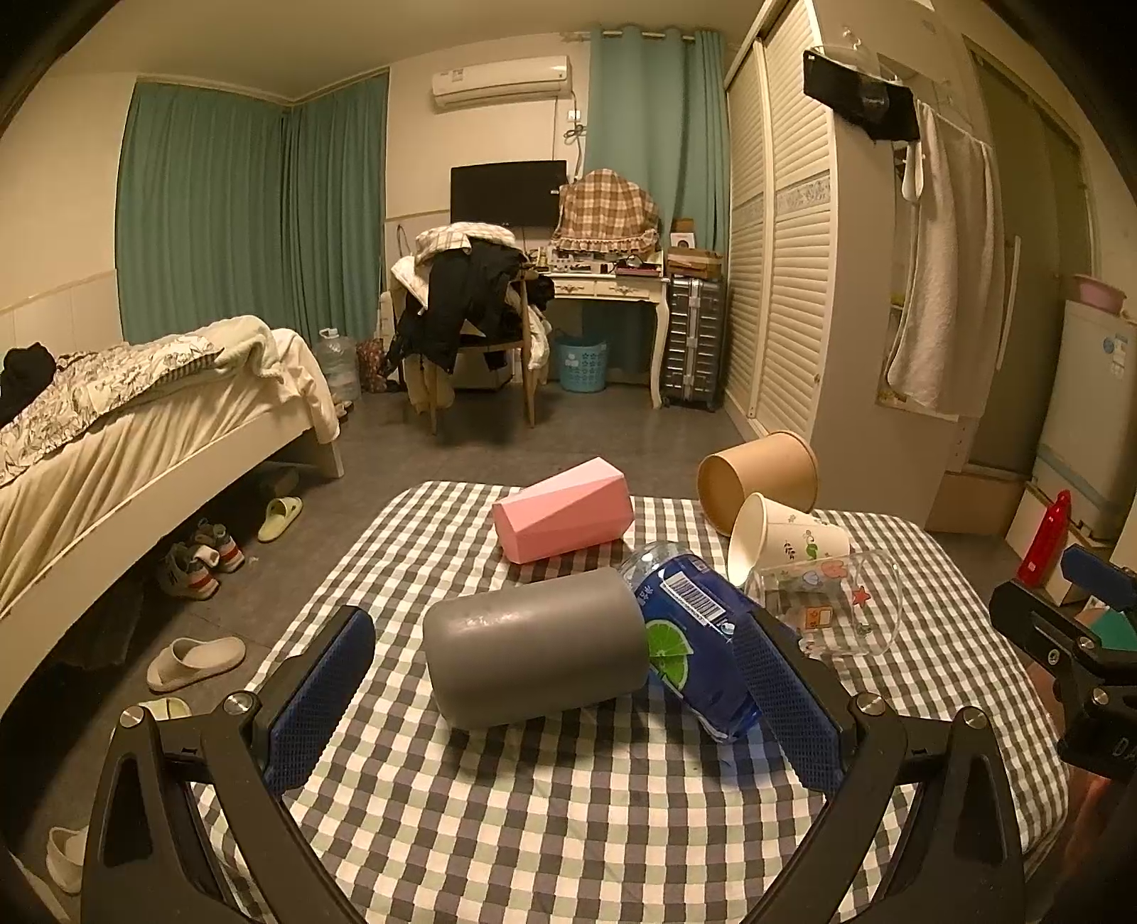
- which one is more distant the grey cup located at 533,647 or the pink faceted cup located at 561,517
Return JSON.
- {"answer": "pink faceted cup"}
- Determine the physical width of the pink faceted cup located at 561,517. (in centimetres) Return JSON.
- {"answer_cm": 5.8}
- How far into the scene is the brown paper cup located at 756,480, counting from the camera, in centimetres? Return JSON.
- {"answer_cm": 33.0}
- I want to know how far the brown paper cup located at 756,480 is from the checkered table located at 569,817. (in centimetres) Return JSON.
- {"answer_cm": 28.0}
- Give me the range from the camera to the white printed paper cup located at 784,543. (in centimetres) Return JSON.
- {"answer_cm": 26.7}
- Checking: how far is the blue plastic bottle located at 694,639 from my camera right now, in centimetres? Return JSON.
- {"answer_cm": 19.1}
